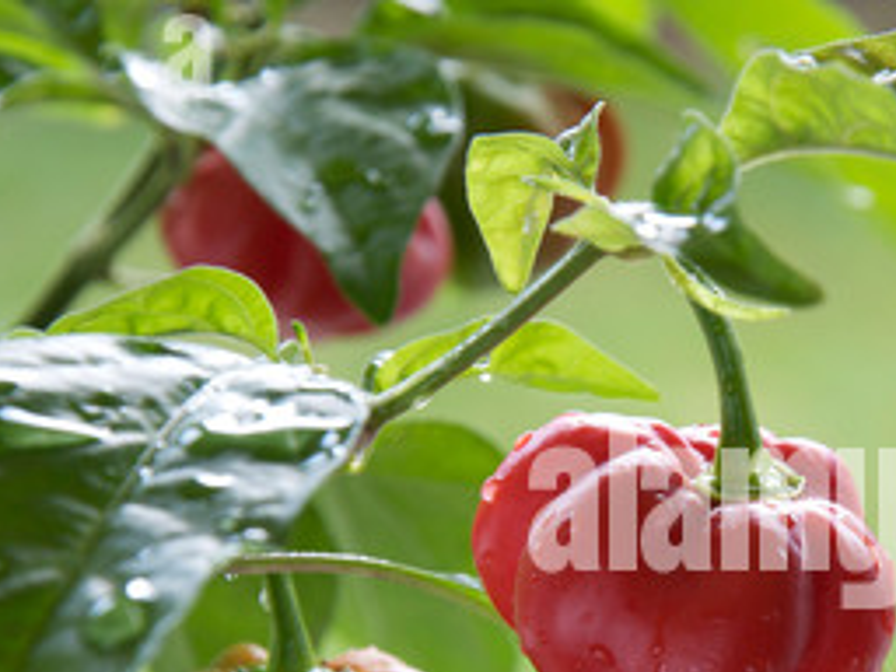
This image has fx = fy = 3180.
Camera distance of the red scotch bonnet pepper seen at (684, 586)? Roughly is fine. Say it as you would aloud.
Twelve inches.

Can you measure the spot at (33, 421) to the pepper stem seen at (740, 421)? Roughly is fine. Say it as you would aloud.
Three inches.

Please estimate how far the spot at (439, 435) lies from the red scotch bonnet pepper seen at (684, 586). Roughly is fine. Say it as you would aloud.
Three inches.

